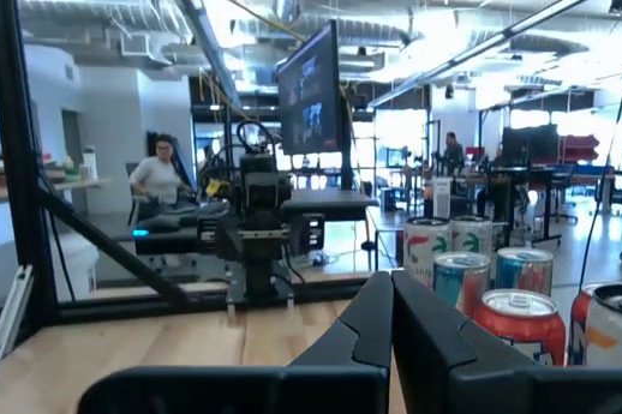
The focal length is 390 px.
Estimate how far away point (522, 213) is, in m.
4.683
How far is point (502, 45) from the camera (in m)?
4.818
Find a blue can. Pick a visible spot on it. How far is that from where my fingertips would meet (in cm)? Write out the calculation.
Where the fingertips would meet: at (394, 284), depth ≈ 10.9 cm
Blue can: at (460, 268), depth ≈ 35.1 cm
Ahead = object depth - fingertip depth = 35.1 - 10.9 = 24.2 cm
Right of the fingertips ≈ 8.3 cm
Down from the fingertips ≈ 2.7 cm
Total distance = √(ahead² + right² + down²) = √(24.2² + 8.3² + 2.7²) = 25.7 cm
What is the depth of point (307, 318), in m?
0.681
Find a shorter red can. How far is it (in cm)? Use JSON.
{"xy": [516, 312], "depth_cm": 27.7}
